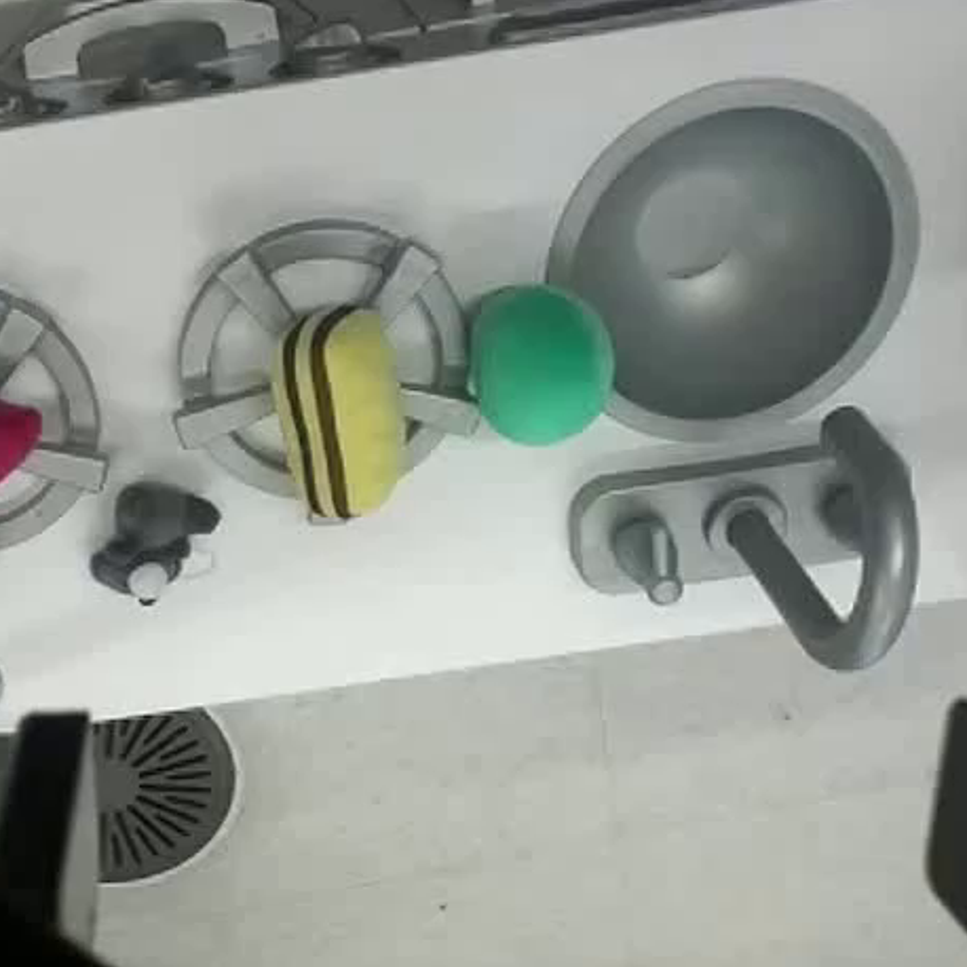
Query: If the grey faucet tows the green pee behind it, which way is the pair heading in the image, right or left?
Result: right
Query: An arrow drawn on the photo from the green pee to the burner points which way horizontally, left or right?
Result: left
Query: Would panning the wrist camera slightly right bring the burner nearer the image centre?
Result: no
